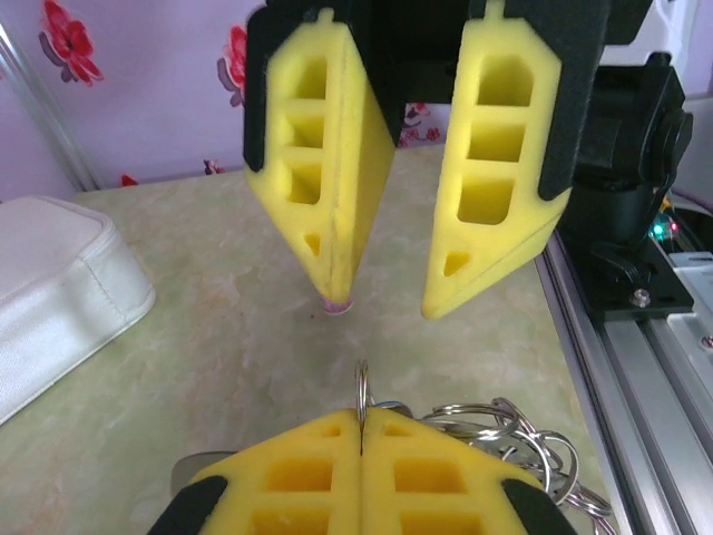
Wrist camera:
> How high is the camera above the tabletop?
26.0 cm
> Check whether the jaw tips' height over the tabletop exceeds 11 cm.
yes
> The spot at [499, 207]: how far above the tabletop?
20.8 cm
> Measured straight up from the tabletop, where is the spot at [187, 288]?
0.0 cm
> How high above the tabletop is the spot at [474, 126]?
22.5 cm
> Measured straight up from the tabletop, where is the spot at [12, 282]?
9.0 cm
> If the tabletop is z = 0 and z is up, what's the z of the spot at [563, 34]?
23.9 cm
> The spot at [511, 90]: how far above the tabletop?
22.9 cm
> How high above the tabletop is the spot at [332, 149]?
22.3 cm
